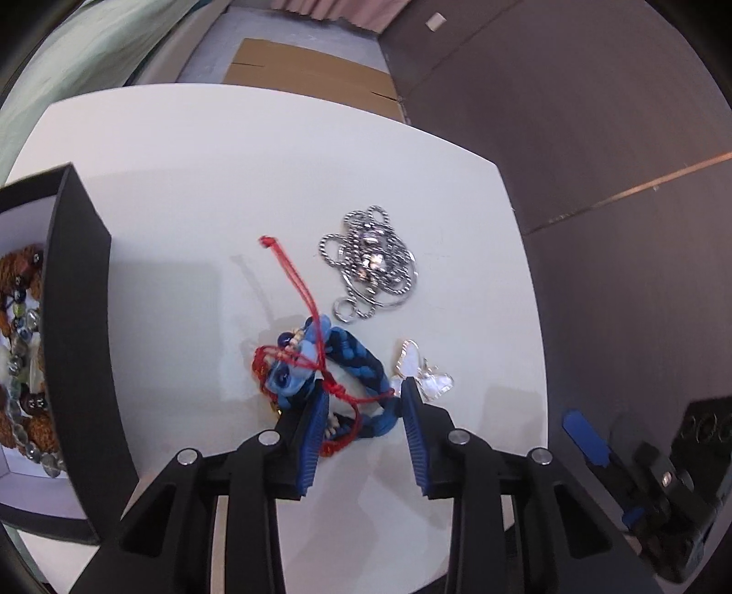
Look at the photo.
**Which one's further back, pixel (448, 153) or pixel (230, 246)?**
pixel (448, 153)

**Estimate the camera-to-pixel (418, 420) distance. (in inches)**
3.5 inches

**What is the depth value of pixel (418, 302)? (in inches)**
6.8 inches

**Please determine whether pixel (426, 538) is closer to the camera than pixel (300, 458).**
no

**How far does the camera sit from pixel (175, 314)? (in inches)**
4.1 inches

